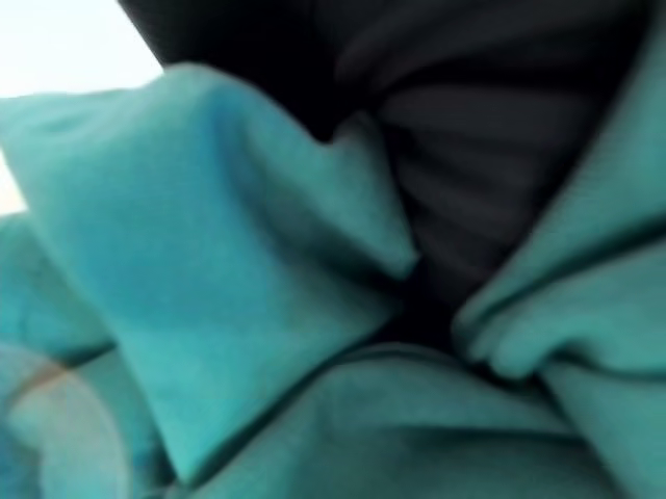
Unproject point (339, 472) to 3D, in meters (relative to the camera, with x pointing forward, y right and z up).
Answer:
(0.066, 0.000, -0.041)

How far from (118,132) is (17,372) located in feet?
0.28

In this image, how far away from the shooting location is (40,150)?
0.07 m

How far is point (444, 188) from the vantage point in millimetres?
68

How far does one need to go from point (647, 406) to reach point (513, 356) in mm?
27

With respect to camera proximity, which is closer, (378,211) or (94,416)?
(378,211)

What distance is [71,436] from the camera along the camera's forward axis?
0.11 metres

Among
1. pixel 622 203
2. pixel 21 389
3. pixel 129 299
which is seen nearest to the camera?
pixel 622 203

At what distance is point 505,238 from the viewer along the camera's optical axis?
0.07m

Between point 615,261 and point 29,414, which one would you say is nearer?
point 615,261

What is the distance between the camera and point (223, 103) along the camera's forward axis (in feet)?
0.22

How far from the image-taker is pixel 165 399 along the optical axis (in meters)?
0.07

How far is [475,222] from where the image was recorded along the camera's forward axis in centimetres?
6.7

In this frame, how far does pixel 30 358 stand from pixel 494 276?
0.13 metres

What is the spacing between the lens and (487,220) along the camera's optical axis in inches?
2.59

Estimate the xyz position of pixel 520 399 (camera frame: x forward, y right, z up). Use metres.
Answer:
(0.067, 0.037, -0.027)

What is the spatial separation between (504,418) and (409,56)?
0.07 metres

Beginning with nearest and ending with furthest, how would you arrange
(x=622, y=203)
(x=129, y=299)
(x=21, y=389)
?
(x=622, y=203) < (x=129, y=299) < (x=21, y=389)

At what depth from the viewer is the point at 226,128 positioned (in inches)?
2.69

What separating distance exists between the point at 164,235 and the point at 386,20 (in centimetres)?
6.1

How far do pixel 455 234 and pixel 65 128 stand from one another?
0.299ft

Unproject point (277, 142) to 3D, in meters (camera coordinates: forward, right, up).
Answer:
(0.070, -0.014, 0.027)

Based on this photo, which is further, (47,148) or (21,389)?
(21,389)
